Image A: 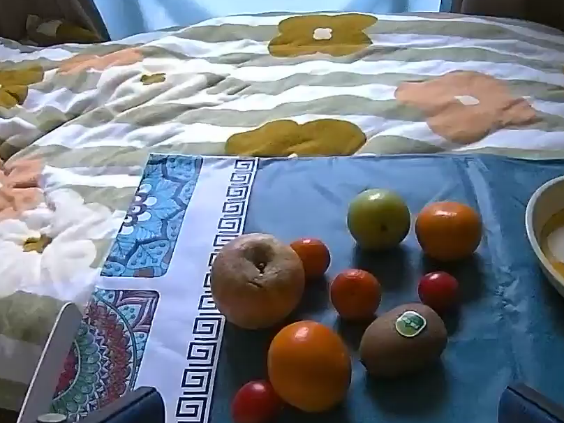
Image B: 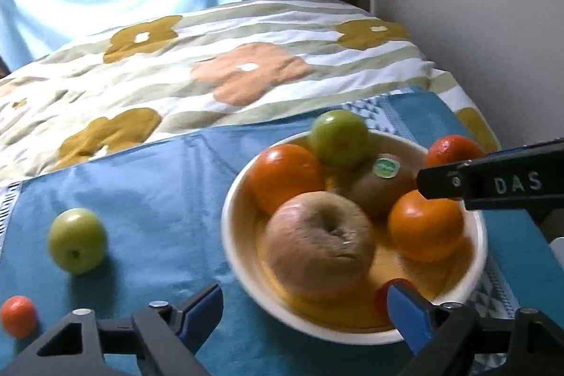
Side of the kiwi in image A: right.
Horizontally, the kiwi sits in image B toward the right.
